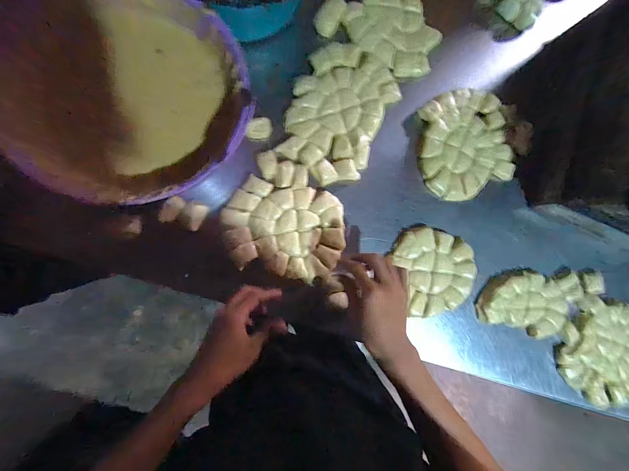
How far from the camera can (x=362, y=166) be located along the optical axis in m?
0.489

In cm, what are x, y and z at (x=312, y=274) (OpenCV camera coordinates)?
(-0.3, 6.5, 46.2)

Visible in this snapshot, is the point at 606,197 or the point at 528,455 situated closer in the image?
the point at 606,197

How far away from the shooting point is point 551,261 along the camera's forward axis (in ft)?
1.777

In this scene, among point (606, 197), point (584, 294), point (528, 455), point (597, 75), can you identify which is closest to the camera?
point (606, 197)

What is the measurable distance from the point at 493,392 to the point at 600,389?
1.274 m

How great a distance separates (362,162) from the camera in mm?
488

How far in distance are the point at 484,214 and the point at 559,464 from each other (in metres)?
1.965

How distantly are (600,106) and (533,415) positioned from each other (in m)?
1.784

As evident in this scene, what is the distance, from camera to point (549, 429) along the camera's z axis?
1552 millimetres

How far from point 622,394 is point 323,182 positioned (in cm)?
73.2

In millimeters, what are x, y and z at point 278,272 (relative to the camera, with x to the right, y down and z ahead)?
(-58, 58, 443)

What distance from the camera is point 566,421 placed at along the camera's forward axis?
155.3 centimetres

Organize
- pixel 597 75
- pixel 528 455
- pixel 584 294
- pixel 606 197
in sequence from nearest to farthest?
pixel 606 197, pixel 597 75, pixel 584 294, pixel 528 455

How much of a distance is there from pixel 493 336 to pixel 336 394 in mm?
337

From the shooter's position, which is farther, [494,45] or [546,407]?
[546,407]

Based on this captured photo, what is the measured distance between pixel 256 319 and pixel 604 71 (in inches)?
28.03

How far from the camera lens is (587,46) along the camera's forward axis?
0.525 m

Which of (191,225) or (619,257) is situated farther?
(619,257)

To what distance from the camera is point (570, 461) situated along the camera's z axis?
155.1 centimetres

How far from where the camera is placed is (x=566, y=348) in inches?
21.48

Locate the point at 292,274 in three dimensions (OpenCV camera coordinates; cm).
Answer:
(-3.6, 6.4, 45.2)

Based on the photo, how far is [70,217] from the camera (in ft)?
1.319
